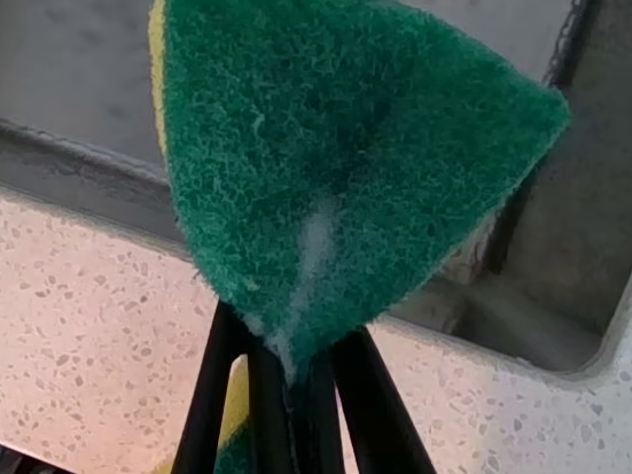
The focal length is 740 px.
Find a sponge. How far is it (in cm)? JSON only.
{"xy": [351, 126], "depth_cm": 10.0}
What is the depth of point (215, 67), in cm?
9.6
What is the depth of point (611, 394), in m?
0.268
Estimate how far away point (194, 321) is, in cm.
28.9
